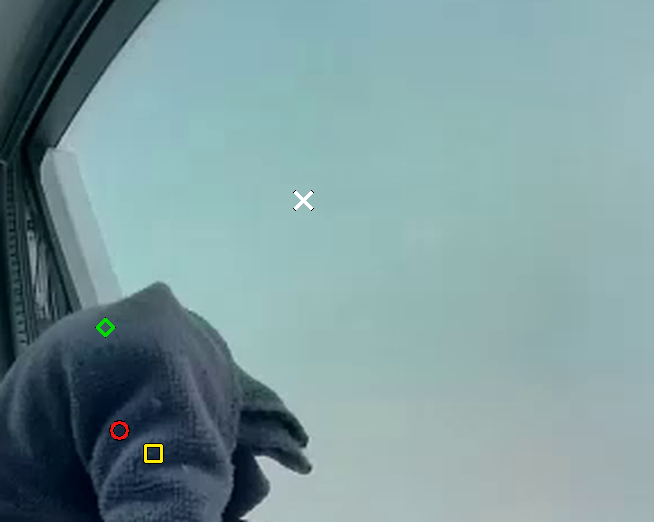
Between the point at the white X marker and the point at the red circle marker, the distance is 0.298 meters.
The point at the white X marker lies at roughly 0.347 meters from the camera.
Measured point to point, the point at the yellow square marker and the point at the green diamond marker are 0.037 meters apart.
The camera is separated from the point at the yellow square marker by 0.066 meters.
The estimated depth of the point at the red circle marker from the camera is 0.067 meters.
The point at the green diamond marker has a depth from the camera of 0.077 meters.
